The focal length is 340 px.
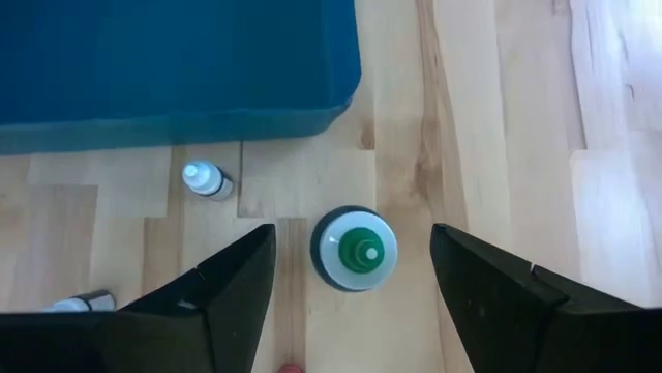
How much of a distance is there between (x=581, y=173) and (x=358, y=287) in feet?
0.648

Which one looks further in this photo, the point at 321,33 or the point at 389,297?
the point at 321,33

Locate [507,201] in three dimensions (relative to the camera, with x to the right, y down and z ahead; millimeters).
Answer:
(116, 10, 218)

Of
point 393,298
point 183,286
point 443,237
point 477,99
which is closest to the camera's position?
point 183,286

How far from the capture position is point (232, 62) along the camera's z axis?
0.734 feet

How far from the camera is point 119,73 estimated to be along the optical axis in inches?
8.66

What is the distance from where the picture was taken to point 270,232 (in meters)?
0.099

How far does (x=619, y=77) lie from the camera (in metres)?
0.235

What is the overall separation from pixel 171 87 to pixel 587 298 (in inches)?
9.24

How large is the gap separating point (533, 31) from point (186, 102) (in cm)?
24.5

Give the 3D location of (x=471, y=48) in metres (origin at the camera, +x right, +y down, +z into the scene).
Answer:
(0.099, -0.096, 0.234)

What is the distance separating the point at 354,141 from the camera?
0.220 meters

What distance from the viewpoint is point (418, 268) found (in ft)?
0.687

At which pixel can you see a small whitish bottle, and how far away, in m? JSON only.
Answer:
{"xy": [207, 178], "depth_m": 0.172}

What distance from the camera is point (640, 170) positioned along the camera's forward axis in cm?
22.5

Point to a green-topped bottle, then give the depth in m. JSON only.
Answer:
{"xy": [355, 249], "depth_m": 0.112}

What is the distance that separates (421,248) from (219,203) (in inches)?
5.10

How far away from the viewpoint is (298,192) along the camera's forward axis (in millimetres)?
214

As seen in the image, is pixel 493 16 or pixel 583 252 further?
pixel 493 16
